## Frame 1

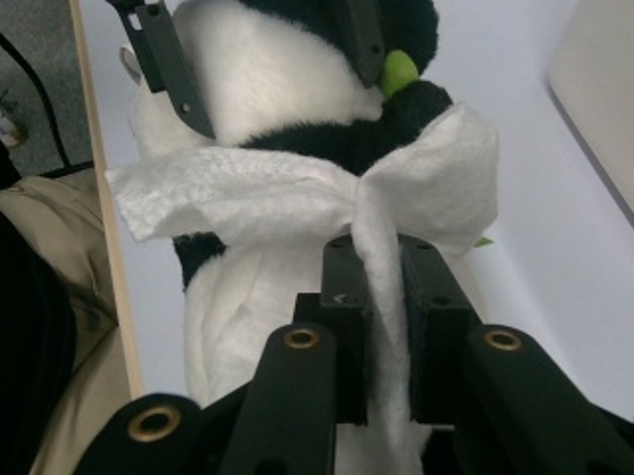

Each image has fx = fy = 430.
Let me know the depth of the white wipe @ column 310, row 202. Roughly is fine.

Around 10 centimeters.

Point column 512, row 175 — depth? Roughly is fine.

Around 28 centimeters.

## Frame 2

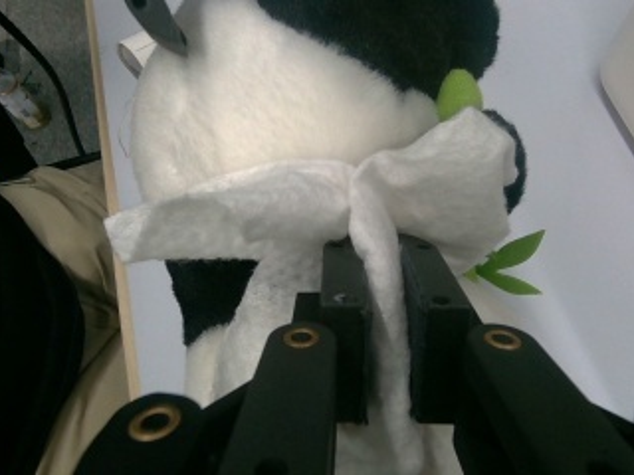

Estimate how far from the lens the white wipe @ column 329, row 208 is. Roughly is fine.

Around 9 centimeters.

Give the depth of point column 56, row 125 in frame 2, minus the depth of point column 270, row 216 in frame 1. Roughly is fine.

111 centimeters.

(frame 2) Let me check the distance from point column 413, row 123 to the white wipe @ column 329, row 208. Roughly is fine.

Around 4 centimeters.

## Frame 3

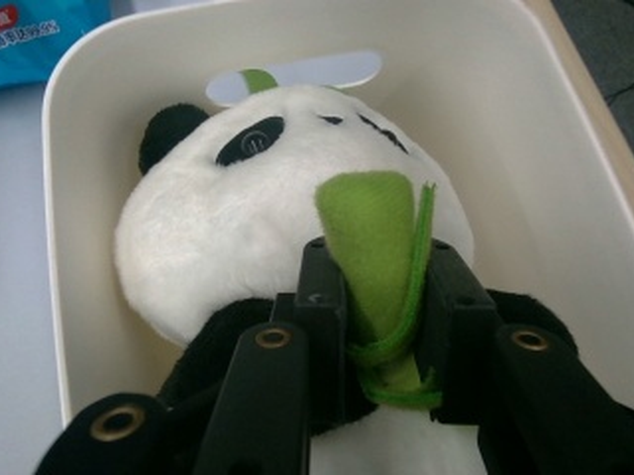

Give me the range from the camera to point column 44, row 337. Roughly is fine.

Around 26 centimeters.

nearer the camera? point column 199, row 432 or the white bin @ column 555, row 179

Point column 199, row 432.

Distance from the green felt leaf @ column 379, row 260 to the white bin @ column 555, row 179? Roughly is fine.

Around 12 centimeters.

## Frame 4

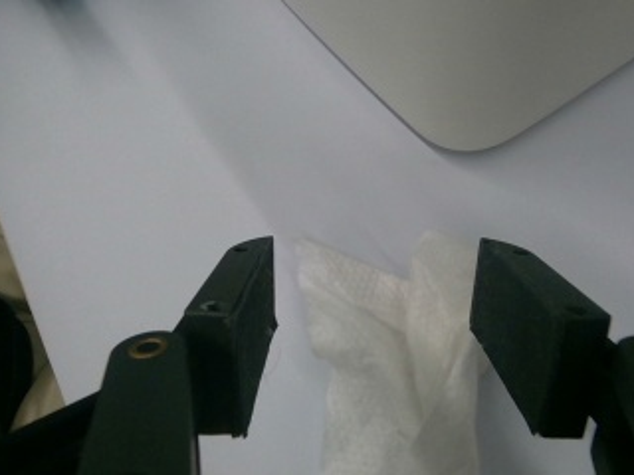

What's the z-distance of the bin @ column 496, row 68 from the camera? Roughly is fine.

Around 22 centimeters.

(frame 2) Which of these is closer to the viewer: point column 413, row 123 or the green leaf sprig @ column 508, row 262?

Point column 413, row 123.

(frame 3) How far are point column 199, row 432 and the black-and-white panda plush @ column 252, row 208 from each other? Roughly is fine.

Around 6 centimeters.

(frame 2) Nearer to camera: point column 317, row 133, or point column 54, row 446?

Point column 317, row 133.

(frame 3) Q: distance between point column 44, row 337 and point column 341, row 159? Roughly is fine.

Around 23 centimeters.

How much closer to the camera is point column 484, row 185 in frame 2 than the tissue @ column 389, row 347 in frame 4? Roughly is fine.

9 centimeters.

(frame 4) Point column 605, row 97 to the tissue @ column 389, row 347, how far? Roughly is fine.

Around 16 centimeters.

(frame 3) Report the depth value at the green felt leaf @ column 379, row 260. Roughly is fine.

Around 9 centimeters.

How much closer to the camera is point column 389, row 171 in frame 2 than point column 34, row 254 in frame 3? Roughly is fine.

18 centimeters.

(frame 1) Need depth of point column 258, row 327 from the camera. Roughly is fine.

Around 10 centimeters.

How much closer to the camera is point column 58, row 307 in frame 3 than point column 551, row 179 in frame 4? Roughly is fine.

7 centimeters.

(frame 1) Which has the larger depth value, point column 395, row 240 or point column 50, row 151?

Point column 50, row 151.

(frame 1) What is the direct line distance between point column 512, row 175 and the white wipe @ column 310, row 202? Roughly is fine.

Around 23 centimeters.

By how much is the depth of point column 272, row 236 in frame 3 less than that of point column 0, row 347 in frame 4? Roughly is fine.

24 centimeters.

